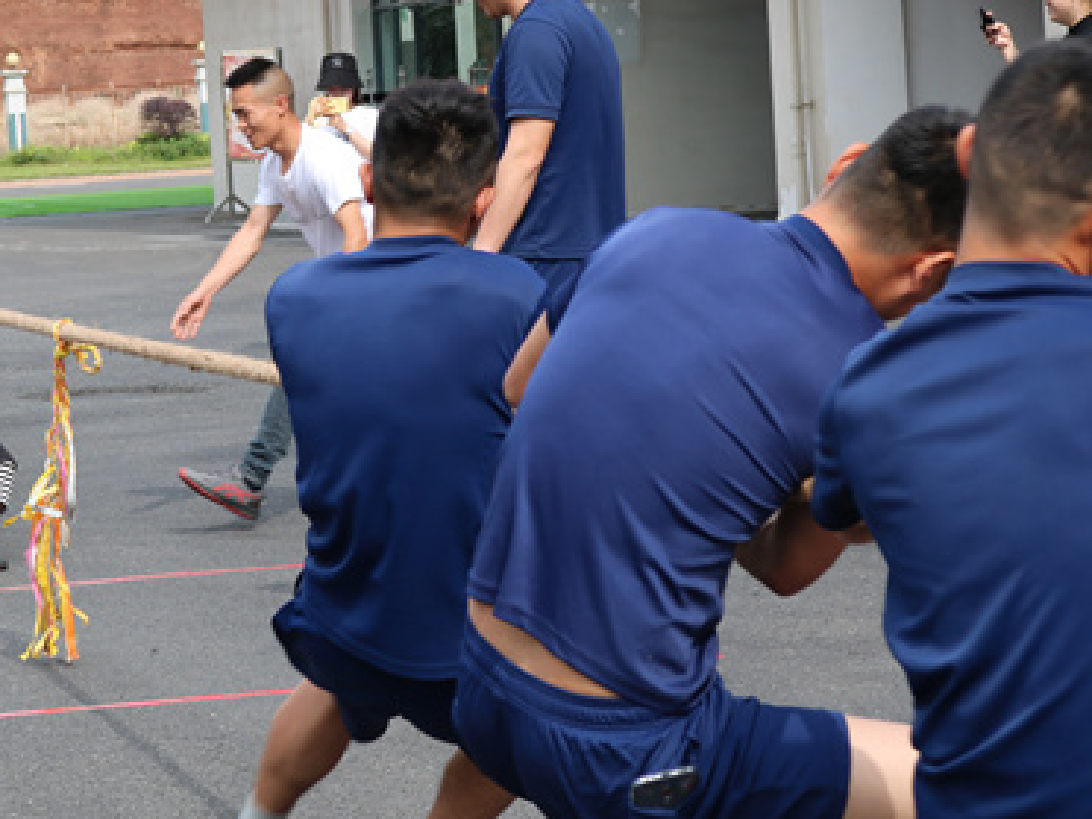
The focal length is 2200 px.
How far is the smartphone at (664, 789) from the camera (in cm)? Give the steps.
Edges: (629, 793), (699, 784)
Actual size across the view ≈ 10.3 cm
Size in pixels = √((699 − 629)² + (793 − 784)²) = 71 px
Distance = focal length × actual size / size in pixels = 2200 × 10.3 / 71 = 319.2 cm
